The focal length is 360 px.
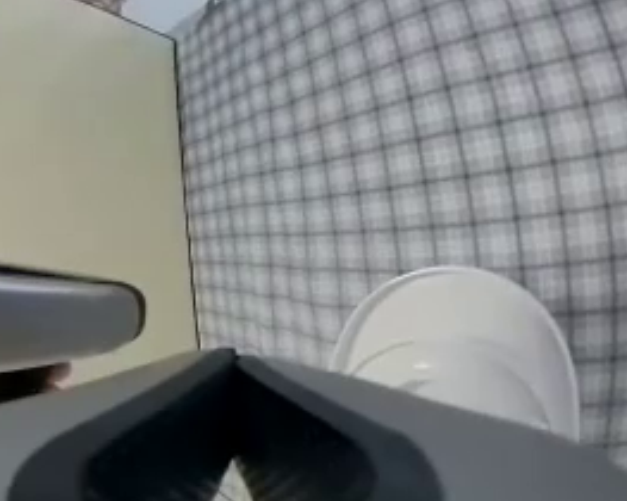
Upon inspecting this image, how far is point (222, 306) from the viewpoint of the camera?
3.769ft

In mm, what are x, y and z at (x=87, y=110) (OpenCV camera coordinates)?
(-659, -397, 856)

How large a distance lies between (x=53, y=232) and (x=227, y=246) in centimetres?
51.7

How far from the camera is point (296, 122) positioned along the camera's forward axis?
33.94 inches

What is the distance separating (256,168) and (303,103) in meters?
0.234

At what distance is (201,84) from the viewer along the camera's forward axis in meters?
1.090

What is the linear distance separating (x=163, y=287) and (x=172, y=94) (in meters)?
0.705

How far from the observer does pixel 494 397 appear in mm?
444

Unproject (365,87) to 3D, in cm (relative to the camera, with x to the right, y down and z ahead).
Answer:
(12.5, -34.6, 73.3)

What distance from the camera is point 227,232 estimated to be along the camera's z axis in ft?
3.575

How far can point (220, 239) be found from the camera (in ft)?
3.673

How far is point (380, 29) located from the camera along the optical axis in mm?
683

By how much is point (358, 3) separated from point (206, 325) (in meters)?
1.093

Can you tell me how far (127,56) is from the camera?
966 mm

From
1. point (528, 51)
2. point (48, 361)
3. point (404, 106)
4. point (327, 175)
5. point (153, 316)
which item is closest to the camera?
point (48, 361)

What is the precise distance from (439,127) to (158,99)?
3.095 feet

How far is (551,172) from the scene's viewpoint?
22.68 inches

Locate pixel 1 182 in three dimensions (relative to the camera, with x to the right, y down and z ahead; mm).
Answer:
(-759, -138, 659)

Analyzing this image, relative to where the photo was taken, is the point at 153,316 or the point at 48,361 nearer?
the point at 48,361

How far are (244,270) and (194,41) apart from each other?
0.835m

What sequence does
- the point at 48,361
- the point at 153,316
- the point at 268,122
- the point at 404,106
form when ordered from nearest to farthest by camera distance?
1. the point at 48,361
2. the point at 404,106
3. the point at 268,122
4. the point at 153,316

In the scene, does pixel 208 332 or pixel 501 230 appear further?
pixel 208 332
